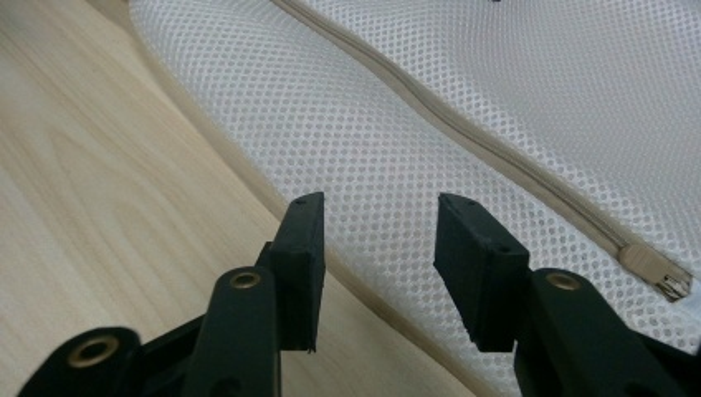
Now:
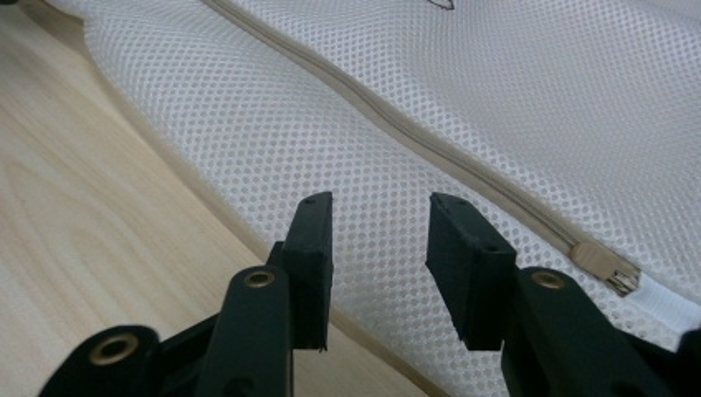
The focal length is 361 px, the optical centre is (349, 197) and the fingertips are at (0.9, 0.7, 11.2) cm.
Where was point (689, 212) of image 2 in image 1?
out of view
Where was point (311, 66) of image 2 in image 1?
[356, 52]
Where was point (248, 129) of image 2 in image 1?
[294, 111]
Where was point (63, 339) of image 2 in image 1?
[106, 310]
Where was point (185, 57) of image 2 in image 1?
[232, 35]
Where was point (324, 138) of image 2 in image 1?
[370, 124]
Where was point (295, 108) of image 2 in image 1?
[340, 92]
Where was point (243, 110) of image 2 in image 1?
[289, 91]
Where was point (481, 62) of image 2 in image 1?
[528, 56]
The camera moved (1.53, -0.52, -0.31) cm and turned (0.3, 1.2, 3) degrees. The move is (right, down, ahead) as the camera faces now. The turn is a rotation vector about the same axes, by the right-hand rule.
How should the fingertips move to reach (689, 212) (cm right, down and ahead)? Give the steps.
Same point in image 1: out of view, so can't triangulate
Depth ≈ 17.2 cm
Right of the camera ≈ 16.4 cm
Down from the camera ≈ 0.7 cm
From the fingertips = (right, down, depth) - fingertips = (16.4, 0.7, 17.2) - (0.9, 0.7, 11.2) = (15.5, 0.0, 6.0) cm
Between the fingers? no
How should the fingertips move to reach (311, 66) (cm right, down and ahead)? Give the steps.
Same point in image 1: (356, 52)
Lens distortion: small
Without the rotation = (356, 52) rotated by (-0.3, -1.2, -3) degrees = (341, 54)
Disparity in x = 341 - 311 = 30 px
Pixels from centre = 341 - 349 = -8 px
Depth = (focal length * move right - pixels from centre * move ahead) / disparity = (361 * 1.53 - (-8) * (-0.31)) / 30 = (552.33 - 2.48) / 30 = 549.85 / 30 = 18.3 cm
Right of the camera = (x - centre x) * depth / focal length = (311 - 349) * 18.3 / 361 = -1.9 cm
Down from the camera = (y - centre y) * depth / focal length = (66 - 197) * 18.3 / 361 = -6.6 cm
From the fingertips = (right, down, depth) - fingertips = (-1.9, -6.6, 18.3) - (0.9, 0.7, 11.2) = (-2.8, -7.3, 7.1) cm
Between the fingers? no
